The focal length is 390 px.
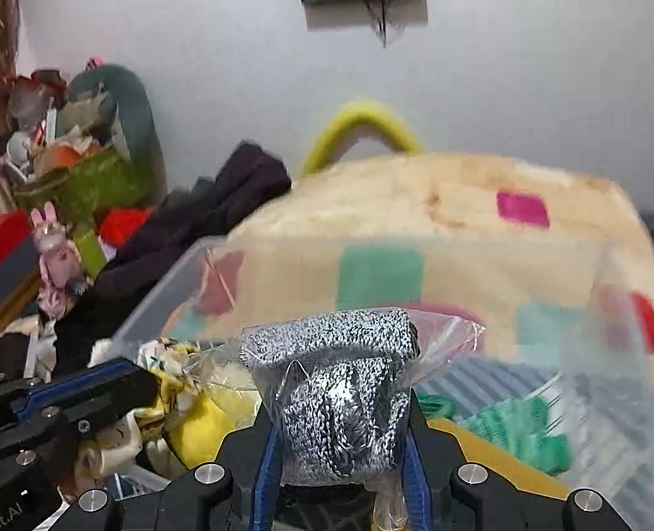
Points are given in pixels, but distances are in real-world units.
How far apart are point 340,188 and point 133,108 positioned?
1244mm

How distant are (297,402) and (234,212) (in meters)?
0.643

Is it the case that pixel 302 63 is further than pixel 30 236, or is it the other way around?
pixel 302 63

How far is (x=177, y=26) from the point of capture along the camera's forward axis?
4.141ft

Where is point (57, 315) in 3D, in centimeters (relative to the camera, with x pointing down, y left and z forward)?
(10.7, 68.1, 80.8)

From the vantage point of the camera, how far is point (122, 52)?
4.449 ft

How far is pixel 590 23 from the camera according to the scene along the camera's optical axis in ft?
2.980

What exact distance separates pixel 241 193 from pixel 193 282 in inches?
20.22

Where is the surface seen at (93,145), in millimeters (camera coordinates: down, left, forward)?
(-512, 942, 1328)

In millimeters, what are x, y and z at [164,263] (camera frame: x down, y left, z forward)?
(-9, 298, 674)

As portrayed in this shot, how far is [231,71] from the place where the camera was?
1349 millimetres

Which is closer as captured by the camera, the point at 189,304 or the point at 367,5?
the point at 189,304

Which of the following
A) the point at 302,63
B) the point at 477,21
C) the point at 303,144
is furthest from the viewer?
the point at 303,144

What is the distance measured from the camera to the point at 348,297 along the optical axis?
243 millimetres

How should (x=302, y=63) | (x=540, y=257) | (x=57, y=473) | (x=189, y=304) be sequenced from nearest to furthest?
(x=57, y=473) < (x=540, y=257) < (x=189, y=304) < (x=302, y=63)

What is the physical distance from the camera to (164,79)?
1.408 m

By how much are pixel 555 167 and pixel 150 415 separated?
152.2cm

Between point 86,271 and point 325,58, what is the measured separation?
104.0 cm

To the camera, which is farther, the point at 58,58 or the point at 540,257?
the point at 58,58

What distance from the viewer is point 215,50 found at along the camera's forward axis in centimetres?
130.8

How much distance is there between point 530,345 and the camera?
20.7cm

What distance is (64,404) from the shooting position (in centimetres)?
10.8

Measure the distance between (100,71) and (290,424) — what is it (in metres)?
1.810
